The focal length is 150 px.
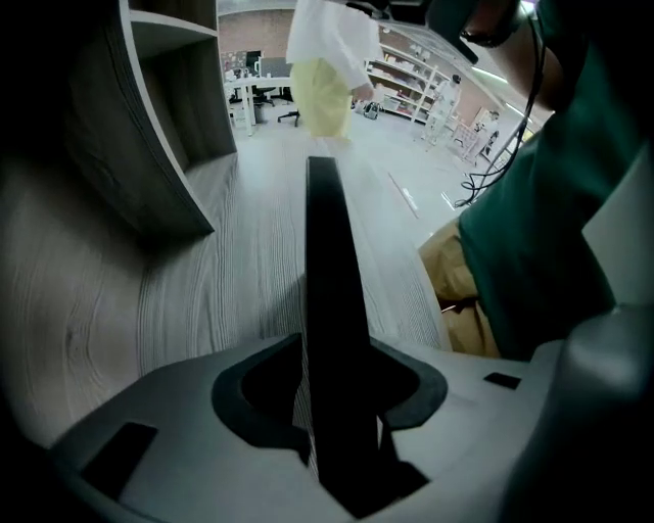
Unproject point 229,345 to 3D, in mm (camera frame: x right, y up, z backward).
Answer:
(-103, -92, -134)

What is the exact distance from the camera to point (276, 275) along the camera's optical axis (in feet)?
0.57

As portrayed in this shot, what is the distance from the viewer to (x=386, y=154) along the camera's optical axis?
6.836 feet

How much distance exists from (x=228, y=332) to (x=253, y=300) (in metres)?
0.04

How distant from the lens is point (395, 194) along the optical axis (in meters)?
1.65

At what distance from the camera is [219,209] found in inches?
8.18

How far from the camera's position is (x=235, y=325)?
0.471ft

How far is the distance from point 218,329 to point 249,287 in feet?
0.19

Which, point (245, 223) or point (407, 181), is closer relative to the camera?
point (245, 223)

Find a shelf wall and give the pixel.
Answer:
(154, 124)

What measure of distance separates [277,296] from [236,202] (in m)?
0.17

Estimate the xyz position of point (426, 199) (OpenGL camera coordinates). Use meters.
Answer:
(1.279, 0.765, -1.715)

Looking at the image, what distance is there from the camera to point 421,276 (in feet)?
0.65

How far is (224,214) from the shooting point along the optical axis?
0.674ft

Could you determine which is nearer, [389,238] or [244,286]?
[244,286]

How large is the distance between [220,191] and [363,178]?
0.27m

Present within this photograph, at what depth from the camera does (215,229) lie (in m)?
0.19

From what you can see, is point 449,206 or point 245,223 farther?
point 449,206
